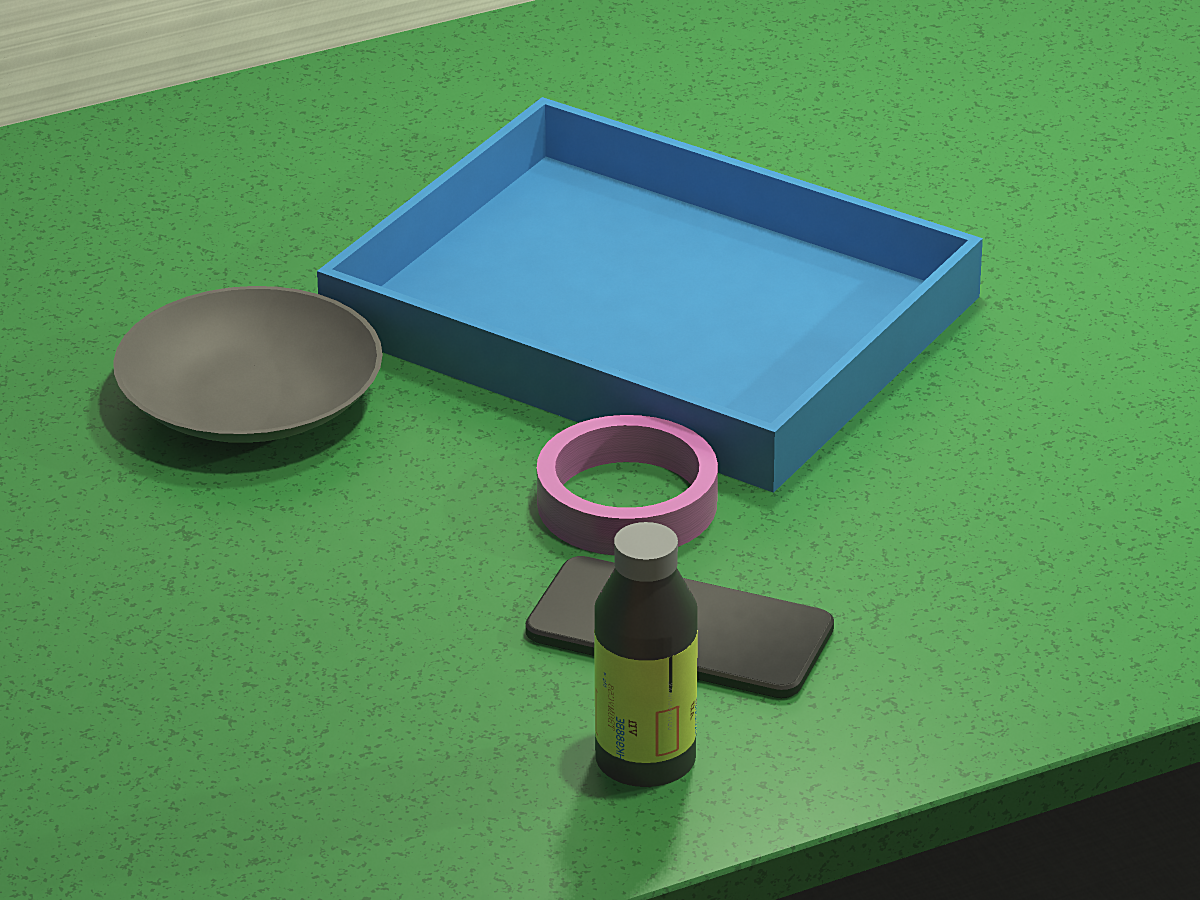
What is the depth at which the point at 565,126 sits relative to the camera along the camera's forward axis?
2563 millimetres

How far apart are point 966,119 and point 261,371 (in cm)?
49.4

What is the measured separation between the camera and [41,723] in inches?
84.38

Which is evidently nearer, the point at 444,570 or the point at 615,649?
the point at 615,649

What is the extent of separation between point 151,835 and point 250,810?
0.050m

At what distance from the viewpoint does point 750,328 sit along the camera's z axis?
2429mm

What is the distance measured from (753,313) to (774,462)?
0.171 m

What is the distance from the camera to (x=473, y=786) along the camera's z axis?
210.1 centimetres

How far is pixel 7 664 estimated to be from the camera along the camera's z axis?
2.183 metres

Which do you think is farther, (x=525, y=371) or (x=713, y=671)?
(x=525, y=371)

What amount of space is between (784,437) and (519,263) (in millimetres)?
261

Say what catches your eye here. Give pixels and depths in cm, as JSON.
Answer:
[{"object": "bowl", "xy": [248, 362], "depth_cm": 240.1}]

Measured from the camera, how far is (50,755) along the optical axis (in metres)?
2.122

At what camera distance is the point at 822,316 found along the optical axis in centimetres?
243.9

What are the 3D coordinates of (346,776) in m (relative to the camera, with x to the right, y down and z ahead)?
(-0.123, 0.159, 2.108)

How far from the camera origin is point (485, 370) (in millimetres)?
2378

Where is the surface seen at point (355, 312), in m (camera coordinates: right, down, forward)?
(-0.135, -0.076, 2.399)

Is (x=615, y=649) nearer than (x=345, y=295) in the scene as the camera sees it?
Yes
